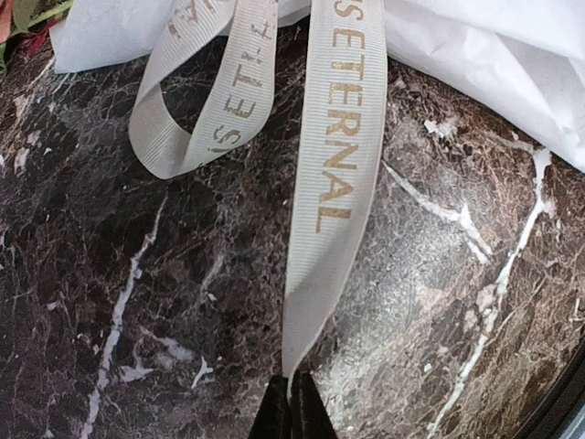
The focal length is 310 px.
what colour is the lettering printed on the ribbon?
gold

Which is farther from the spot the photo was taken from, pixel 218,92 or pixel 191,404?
pixel 191,404

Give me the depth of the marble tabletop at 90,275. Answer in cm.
12.9

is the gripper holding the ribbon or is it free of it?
The gripper is holding the ribbon's end between its tips.

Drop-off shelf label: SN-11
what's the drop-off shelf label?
SN-11

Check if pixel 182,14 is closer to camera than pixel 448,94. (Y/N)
Y

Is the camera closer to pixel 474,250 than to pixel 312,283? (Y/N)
N

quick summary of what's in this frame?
A dark gripper pinches the end of a pale ribbon with printed lettering over a dark veined marble surface, with white wrapping and a bit of greenery at the top.

